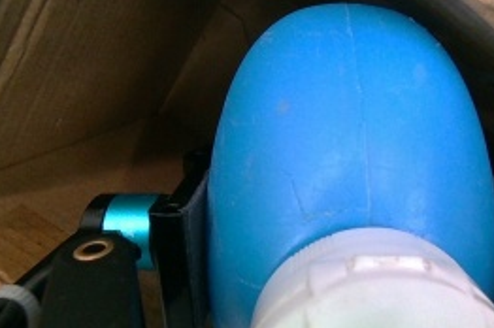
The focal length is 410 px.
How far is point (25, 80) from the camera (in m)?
0.092
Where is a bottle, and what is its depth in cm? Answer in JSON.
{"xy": [355, 221], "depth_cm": 7.3}
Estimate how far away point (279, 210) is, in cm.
7.7
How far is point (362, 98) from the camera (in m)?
0.080
